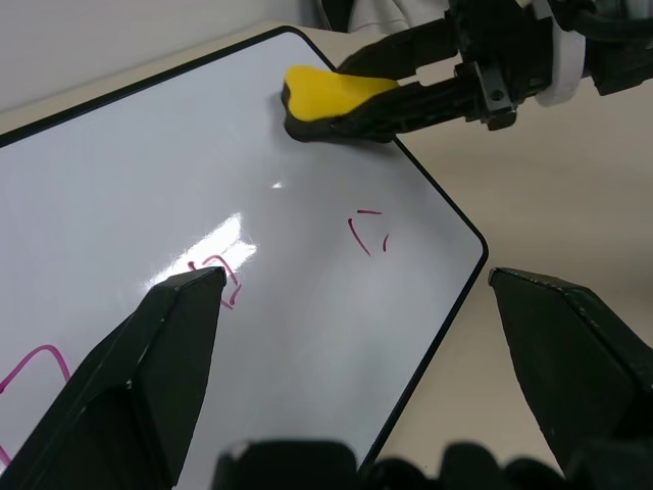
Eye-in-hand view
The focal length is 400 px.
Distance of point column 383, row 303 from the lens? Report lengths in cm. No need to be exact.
roughly 22cm
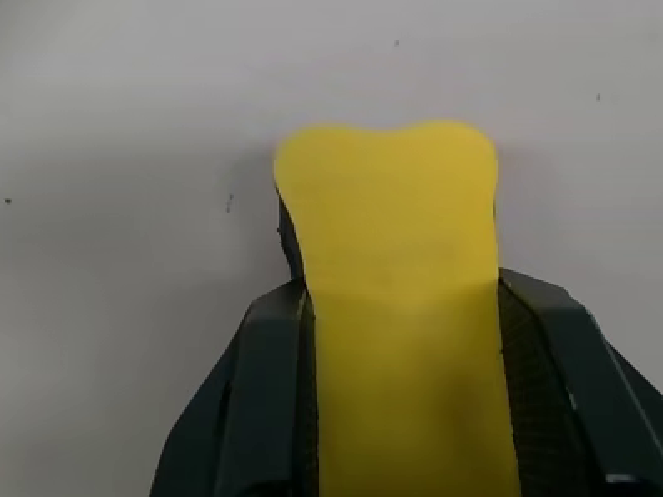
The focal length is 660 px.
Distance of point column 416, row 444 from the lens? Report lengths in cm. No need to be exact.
roughly 9cm
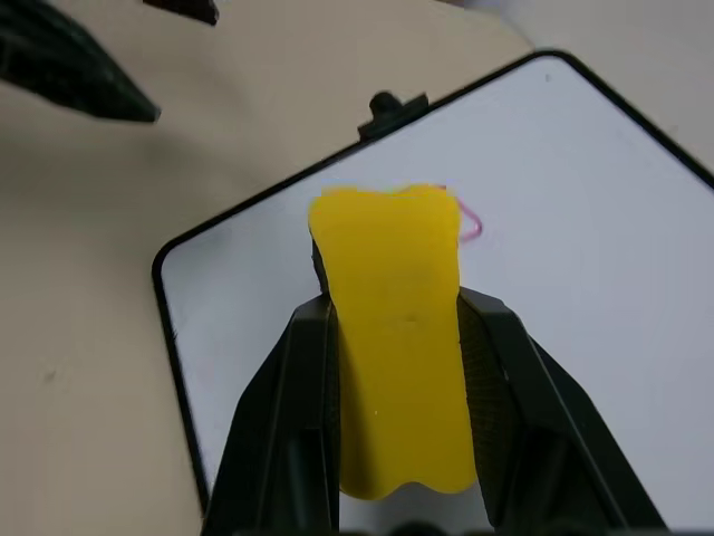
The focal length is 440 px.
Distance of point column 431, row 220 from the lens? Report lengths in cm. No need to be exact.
roughly 10cm
